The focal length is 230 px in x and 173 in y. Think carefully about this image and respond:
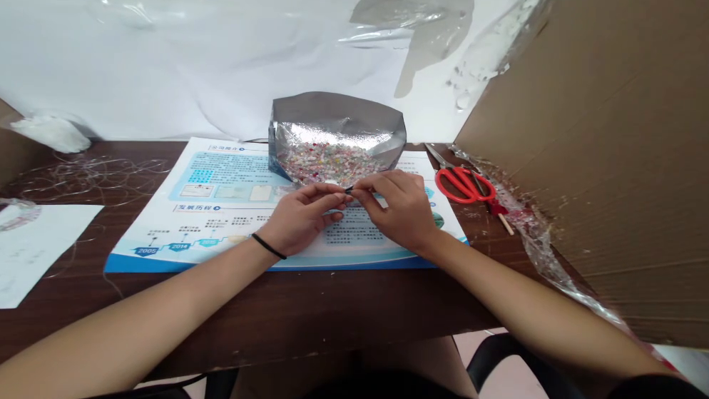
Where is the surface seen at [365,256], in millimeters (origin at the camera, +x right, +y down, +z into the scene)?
(14, 92, 280)

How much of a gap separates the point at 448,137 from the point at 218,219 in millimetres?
454

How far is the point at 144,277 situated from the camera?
0.779 feet

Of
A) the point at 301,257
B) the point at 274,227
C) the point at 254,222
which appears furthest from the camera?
the point at 254,222

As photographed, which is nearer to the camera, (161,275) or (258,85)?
(161,275)

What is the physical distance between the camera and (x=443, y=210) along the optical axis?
34.9 centimetres

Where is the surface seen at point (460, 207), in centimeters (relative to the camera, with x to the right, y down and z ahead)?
(16.6, 1.6, 36.1)

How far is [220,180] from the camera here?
339mm

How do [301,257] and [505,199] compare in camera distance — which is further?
[505,199]

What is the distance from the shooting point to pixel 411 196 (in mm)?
224

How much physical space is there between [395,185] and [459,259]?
0.122 meters

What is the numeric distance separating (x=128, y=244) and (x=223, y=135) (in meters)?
0.233

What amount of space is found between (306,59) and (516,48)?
272 millimetres

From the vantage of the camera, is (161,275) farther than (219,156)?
No

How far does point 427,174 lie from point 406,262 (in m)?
0.213

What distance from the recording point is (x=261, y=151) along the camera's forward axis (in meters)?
0.391

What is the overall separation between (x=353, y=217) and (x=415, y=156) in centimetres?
21.3

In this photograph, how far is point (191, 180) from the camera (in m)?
0.329

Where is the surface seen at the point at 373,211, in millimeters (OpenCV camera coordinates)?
(21, 17, 247)

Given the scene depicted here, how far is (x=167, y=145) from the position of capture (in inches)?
16.90

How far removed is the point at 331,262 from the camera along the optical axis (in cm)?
26.7

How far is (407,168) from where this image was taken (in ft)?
1.337

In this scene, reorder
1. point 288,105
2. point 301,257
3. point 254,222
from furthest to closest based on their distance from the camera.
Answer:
1. point 288,105
2. point 254,222
3. point 301,257
